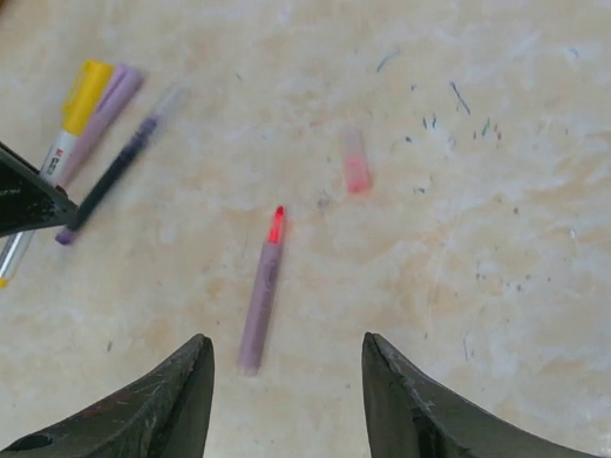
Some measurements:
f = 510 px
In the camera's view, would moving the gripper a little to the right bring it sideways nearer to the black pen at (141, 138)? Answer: no
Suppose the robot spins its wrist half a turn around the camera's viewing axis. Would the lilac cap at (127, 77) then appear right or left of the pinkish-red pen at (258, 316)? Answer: right
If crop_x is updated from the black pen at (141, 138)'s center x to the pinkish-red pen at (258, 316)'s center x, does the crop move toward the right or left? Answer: right
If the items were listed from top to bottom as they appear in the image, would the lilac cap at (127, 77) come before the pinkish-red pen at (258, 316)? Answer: yes
